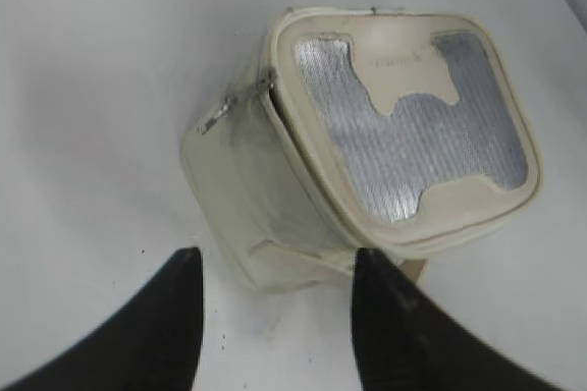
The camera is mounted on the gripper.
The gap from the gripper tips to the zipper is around 6.6 inches.
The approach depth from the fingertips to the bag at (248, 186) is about 6.5 inches.
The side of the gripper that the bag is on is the left.
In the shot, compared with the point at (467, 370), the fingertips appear higher.
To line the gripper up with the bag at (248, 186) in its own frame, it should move 0.6 inches to the left and 2.1 inches down.
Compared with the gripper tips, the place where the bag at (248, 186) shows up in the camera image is higher.
